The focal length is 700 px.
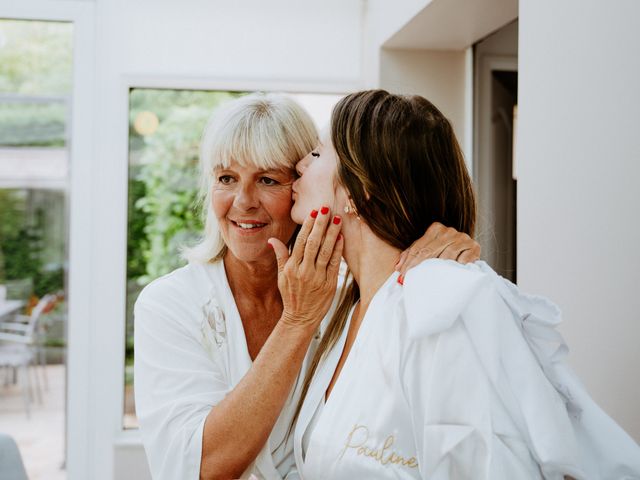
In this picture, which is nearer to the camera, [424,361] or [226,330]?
[424,361]

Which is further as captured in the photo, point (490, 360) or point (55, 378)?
point (55, 378)

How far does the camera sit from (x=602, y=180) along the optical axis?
1425 mm

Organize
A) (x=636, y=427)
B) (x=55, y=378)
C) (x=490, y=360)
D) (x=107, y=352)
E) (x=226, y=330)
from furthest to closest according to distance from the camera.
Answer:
(x=55, y=378), (x=107, y=352), (x=226, y=330), (x=636, y=427), (x=490, y=360)

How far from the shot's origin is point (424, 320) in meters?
1.06

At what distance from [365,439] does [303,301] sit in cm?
36

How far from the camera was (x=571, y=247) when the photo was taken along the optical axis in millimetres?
1562

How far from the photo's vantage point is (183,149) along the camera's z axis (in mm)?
3605

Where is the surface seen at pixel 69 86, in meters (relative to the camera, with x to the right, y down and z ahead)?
(-1.51, -0.92, 4.21)

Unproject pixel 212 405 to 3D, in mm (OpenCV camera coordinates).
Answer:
(-228, 351, 1483)

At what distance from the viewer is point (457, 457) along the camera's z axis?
1050 millimetres

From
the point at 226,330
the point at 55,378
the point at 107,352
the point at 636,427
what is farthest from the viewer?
the point at 55,378

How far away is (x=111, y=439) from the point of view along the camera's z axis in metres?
3.45

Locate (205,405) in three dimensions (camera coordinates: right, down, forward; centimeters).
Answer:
(-24, 35, 147)

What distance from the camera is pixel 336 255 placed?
4.80 feet

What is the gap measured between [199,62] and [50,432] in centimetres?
256

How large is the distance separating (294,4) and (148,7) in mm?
705

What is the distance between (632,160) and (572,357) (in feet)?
1.57

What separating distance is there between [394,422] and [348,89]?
2.60 m

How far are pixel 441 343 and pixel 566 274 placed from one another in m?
0.65

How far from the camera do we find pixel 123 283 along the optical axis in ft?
11.3

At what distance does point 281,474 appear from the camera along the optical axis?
60.6 inches
